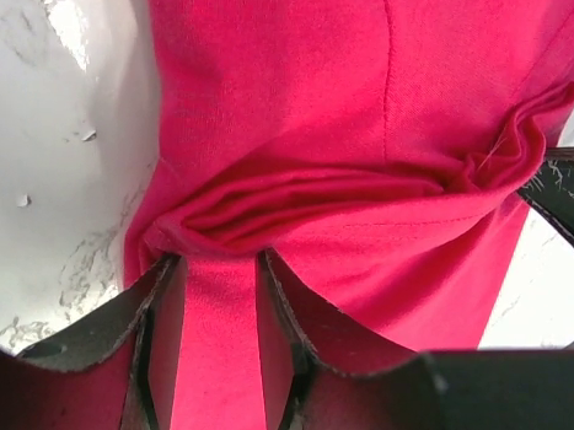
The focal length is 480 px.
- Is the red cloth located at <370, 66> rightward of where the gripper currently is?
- Yes
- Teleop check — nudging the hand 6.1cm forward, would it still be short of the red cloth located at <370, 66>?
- No
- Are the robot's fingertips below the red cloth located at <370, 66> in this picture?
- Yes
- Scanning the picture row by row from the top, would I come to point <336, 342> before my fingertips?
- No
